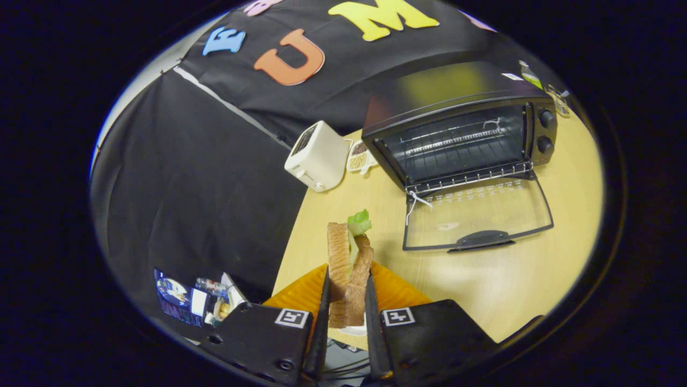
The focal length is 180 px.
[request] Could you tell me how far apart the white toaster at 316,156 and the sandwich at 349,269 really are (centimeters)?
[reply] ~40.8cm
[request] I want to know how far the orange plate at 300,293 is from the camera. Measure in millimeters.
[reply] ~95mm
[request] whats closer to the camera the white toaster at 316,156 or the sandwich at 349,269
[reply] the sandwich
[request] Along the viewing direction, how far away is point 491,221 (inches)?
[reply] ~9.1in
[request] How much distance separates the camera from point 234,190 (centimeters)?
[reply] ~68.8cm
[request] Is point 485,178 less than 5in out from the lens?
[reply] no
